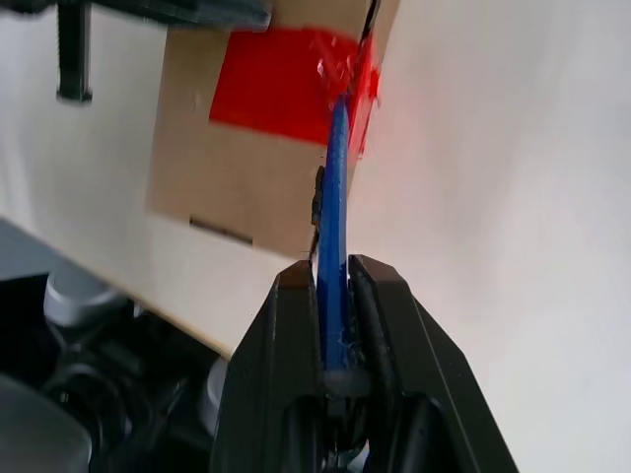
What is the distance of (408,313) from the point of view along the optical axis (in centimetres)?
6.8

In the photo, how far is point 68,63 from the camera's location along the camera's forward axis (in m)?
0.153

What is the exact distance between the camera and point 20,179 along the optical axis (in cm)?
30.3

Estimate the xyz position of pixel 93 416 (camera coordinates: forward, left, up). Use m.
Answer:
(0.344, 0.195, -0.167)

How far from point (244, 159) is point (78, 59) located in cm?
7.9

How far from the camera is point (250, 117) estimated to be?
0.139 metres

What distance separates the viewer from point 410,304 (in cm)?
7.0

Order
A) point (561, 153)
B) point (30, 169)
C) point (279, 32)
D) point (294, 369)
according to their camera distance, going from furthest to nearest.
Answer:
point (30, 169)
point (561, 153)
point (279, 32)
point (294, 369)

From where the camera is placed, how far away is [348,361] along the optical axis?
6.7 cm

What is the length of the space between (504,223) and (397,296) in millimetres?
144

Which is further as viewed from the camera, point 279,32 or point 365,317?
point 279,32

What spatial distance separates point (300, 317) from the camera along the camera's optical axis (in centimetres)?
6.6

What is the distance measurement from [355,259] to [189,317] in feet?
0.687

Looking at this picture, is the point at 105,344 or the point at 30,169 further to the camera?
the point at 105,344

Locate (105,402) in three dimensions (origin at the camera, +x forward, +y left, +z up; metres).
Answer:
(0.355, 0.189, -0.159)

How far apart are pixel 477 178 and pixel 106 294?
381 mm

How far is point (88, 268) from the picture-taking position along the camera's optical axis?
0.273m

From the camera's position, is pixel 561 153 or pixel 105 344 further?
pixel 105 344

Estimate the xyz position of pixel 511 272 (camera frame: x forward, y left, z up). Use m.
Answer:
(0.192, -0.100, -0.020)

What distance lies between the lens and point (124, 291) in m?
0.265

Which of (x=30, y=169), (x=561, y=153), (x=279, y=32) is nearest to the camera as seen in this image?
(x=279, y=32)

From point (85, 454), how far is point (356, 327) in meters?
0.358
